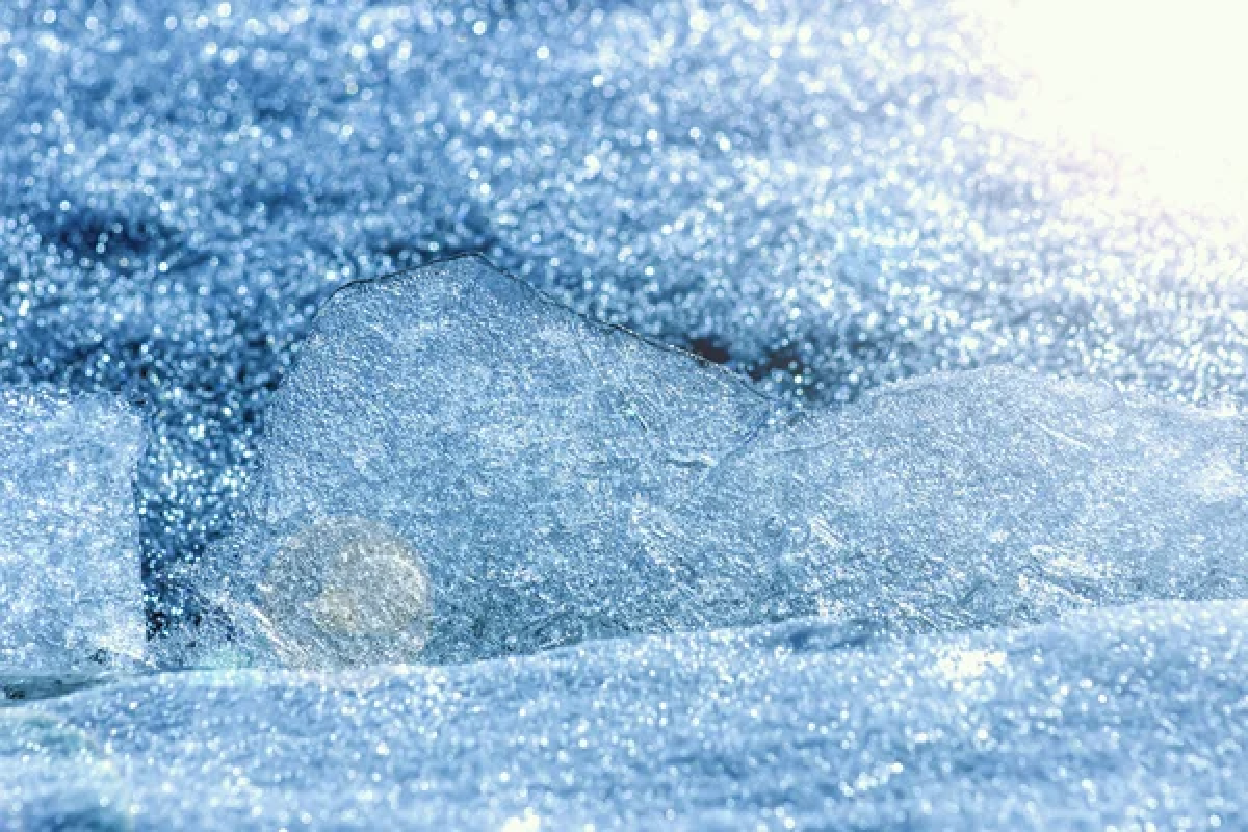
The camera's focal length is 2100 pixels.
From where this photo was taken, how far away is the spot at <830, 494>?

About 57.9cm

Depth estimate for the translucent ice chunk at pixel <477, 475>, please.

About 58.0cm

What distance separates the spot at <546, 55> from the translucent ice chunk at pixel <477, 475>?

About 12.1cm

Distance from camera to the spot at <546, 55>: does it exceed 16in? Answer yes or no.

Yes

